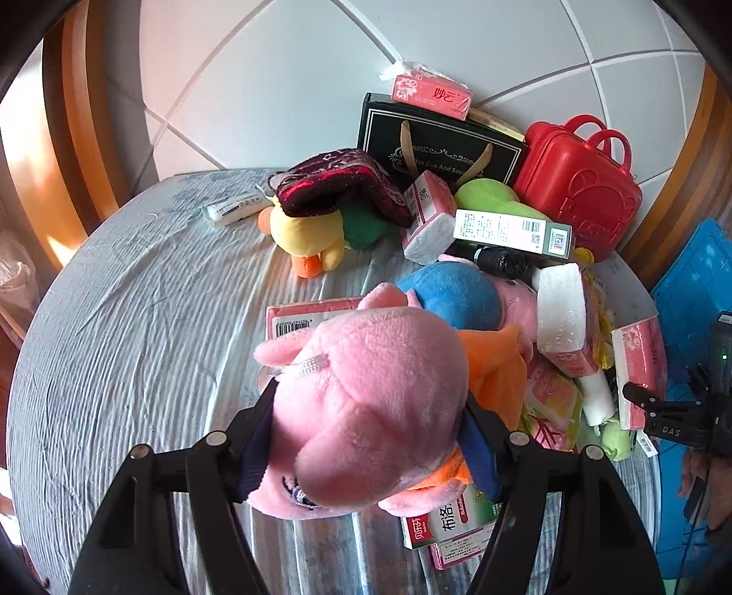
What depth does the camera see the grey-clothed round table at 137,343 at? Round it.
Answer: About 26 centimetres from the camera.
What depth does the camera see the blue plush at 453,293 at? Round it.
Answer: About 25 centimetres from the camera.
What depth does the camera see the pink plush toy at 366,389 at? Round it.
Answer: About 8 centimetres from the camera.
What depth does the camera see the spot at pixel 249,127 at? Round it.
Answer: About 45 centimetres from the camera.
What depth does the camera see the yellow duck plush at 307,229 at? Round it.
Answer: About 28 centimetres from the camera.
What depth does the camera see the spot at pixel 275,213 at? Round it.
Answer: About 27 centimetres from the camera.
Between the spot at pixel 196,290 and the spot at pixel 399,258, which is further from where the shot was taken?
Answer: It's the spot at pixel 399,258.
